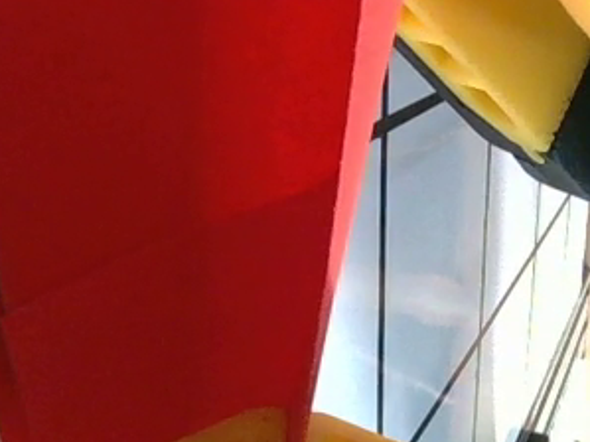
Point (107, 117) — depth?
1) 31 millimeters
2) 49 millimeters
3) 78 millimeters
Answer:
3
Give the depth of point (332, 12) relative to the camera.
1) 66 millimeters
2) 46 millimeters
3) 95 millimeters
Answer:
1
Depth estimate for point (141, 145), please.
1) 42 millimeters
2) 79 millimeters
Answer:
2
Which is nearer to the camera, would you say: point (66, 366) or point (403, 137)?
1) point (403, 137)
2) point (66, 366)
Answer:
2
What is the distance between the camera and point (62, 306)?
1) 208 millimeters
2) 85 millimeters
3) 133 millimeters
4) 55 millimeters
Answer:
2
Find the distance between point (182, 216) and the camera.
1) 344 millimeters
2) 700 millimeters
3) 83 millimeters
4) 169 millimeters
Answer:
3
